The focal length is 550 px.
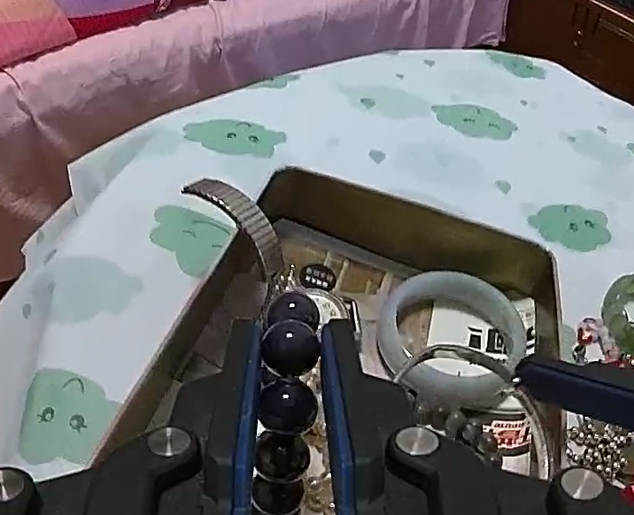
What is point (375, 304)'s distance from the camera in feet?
0.90

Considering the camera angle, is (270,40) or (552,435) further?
(270,40)

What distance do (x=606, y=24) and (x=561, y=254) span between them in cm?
141.2

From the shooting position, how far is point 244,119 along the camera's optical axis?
0.37 m

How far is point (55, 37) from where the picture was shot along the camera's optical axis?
2.266 ft

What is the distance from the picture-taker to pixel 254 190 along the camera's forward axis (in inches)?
12.41

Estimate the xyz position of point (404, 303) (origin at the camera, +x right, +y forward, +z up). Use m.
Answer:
(0.042, 0.262, -0.022)

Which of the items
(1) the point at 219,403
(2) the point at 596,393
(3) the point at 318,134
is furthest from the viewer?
(3) the point at 318,134

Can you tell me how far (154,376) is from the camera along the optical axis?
0.18 m

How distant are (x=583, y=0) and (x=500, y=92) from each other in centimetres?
127.1

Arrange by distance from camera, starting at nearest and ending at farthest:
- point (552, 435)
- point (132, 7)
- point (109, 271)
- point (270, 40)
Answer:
point (552, 435), point (109, 271), point (132, 7), point (270, 40)

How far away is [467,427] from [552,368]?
0.07m

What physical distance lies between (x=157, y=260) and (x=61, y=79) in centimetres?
57.1

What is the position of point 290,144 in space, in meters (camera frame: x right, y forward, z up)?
(-0.017, 0.354, 0.074)

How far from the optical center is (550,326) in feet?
0.76

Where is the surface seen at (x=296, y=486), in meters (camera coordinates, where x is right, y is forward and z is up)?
(-0.005, 0.131, -0.059)

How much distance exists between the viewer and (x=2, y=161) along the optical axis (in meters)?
0.67

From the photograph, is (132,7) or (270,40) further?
(270,40)

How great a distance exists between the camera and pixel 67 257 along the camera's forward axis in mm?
263

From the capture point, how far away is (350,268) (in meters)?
0.29

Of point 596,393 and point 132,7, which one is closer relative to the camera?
point 596,393

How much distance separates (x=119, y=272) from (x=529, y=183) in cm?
27.9

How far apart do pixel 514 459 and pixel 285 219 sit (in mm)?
171
